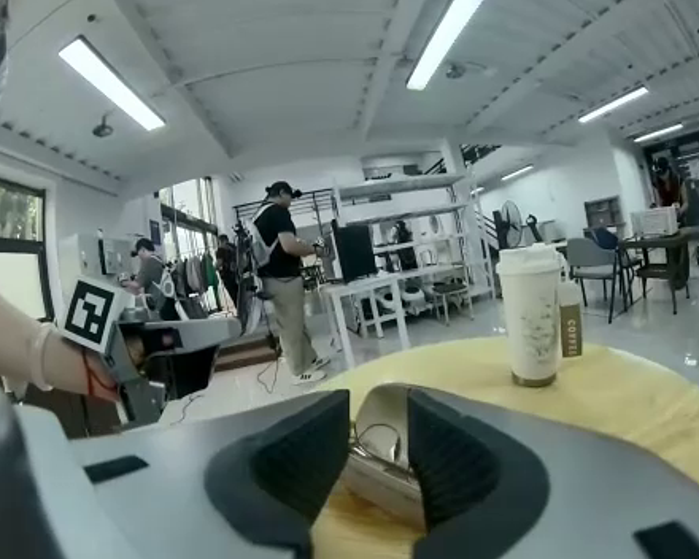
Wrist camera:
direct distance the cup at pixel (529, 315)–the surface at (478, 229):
3.78 m.
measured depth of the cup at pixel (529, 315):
0.25 m.
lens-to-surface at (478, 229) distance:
3.45 m.
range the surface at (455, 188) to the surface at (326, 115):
2.20 m.
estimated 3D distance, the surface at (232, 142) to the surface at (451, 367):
3.74 m.
